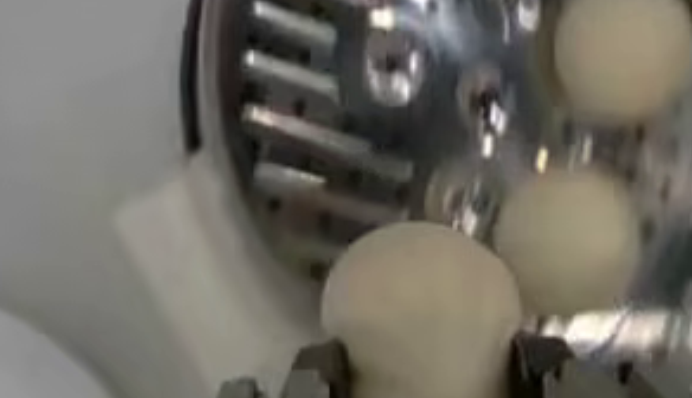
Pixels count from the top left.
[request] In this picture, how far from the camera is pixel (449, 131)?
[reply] approximately 38.2 cm
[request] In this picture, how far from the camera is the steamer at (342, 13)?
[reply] approximately 36.6 cm
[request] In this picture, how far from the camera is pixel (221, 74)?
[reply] approximately 30.8 cm
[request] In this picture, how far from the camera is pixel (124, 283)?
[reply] approximately 48.8 cm
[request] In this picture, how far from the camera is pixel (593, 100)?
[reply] approximately 38.7 cm
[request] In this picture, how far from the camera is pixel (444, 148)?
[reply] approximately 38.1 cm
